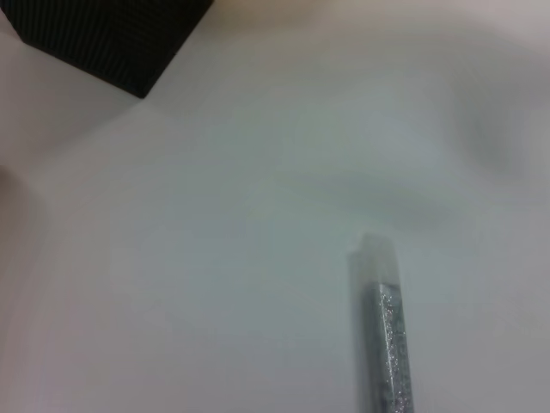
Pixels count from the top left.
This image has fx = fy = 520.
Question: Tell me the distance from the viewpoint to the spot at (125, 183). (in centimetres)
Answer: 23.0

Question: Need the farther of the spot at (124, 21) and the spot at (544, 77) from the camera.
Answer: spot at (544, 77)

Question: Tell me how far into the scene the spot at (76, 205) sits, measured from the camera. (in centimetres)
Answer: 22.6

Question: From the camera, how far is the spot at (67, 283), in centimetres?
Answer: 21.3

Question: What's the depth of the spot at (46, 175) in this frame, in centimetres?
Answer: 23.1

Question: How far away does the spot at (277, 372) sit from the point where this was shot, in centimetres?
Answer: 20.1

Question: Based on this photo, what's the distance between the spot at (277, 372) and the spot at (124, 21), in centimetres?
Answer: 14.7

